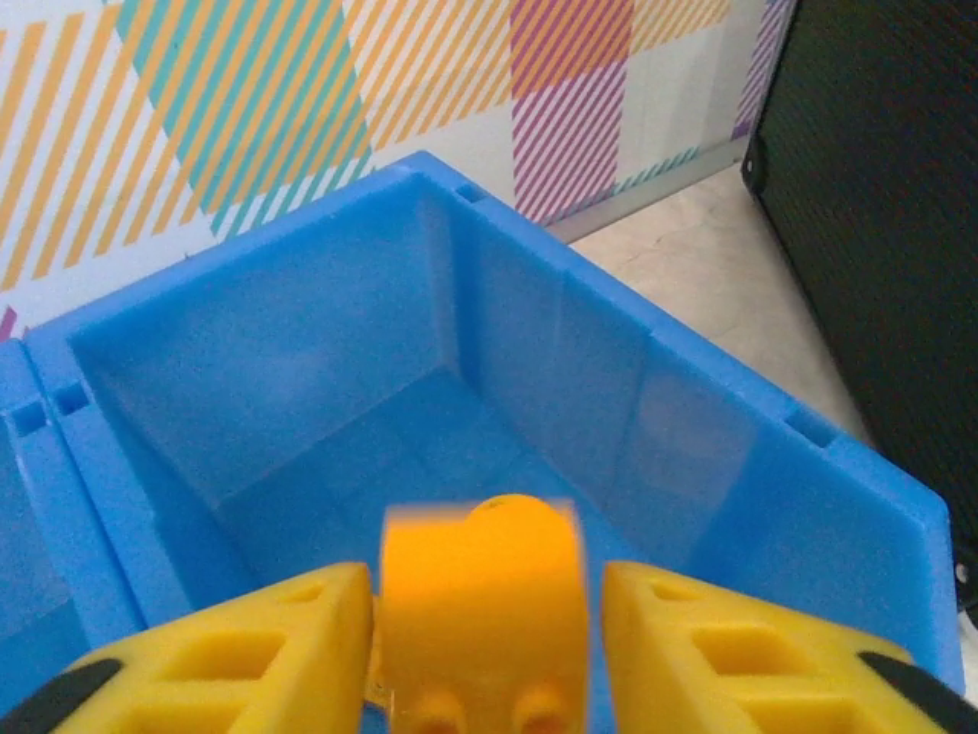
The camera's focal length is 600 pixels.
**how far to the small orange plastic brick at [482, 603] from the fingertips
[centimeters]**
0.8 centimeters.

